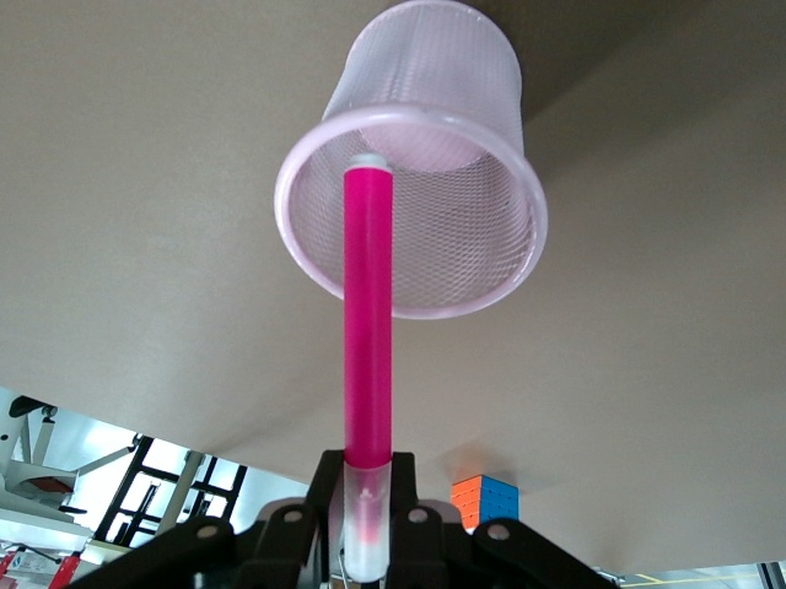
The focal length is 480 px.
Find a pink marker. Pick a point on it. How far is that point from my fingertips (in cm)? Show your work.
Where the fingertips would meet: at (366, 479), depth ≈ 16.4 cm
Pink marker: at (366, 178), depth ≈ 13.3 cm
Ahead = object depth - fingertip depth = 13.3 - 16.4 = -3.1 cm
Right of the fingertips ≈ 0.2 cm
Down from the fingertips ≈ -9.6 cm
Straight-line distance = sqrt(ahead^2 + right^2 + down^2) = sqrt((-3.1)^2 + 0.2^2 + (-9.6)^2) = 10.1 cm
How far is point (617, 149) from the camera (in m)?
0.220
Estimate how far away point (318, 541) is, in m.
0.118
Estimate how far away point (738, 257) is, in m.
0.262
